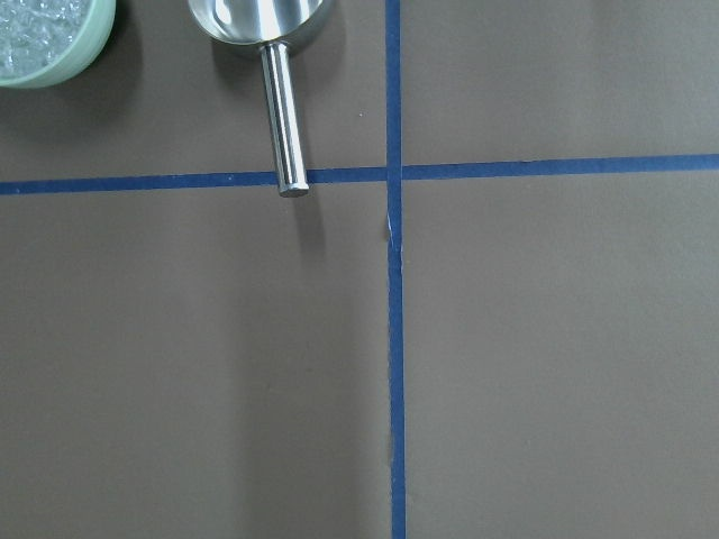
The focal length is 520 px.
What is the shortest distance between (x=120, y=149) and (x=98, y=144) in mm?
19

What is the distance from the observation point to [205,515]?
0.384 m

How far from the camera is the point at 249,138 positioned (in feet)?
1.227

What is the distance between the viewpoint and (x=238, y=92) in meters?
0.374

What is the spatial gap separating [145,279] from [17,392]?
0.139 m

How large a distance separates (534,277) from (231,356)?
8.70 inches

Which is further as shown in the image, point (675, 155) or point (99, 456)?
point (99, 456)

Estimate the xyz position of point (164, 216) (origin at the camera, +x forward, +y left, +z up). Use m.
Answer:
(0.383, 0.145, 0.038)

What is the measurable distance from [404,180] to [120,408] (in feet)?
0.889

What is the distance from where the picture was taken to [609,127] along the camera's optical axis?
13.54 inches

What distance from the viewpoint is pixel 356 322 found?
368 mm

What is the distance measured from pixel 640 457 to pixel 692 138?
0.213 m

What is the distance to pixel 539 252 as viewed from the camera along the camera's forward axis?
1.152ft

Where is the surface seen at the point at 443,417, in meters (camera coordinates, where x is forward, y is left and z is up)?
(0.361, -0.057, -0.104)

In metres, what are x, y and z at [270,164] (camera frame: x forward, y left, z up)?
(0.373, 0.065, 0.074)

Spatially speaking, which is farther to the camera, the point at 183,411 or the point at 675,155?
the point at 183,411

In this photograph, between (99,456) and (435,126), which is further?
(99,456)

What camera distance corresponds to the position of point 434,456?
36.3 cm

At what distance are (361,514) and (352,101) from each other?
0.293 m

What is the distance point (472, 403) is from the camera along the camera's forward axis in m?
0.359

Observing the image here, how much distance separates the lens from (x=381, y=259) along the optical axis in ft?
1.196
